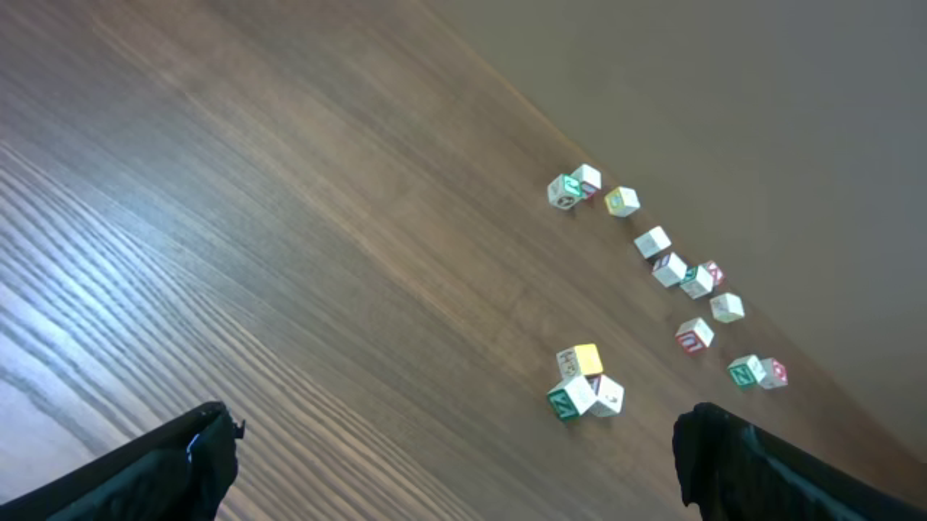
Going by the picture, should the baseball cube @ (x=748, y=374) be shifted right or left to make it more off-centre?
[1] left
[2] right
2
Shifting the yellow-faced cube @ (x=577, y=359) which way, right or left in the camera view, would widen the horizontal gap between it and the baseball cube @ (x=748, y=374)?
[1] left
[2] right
1
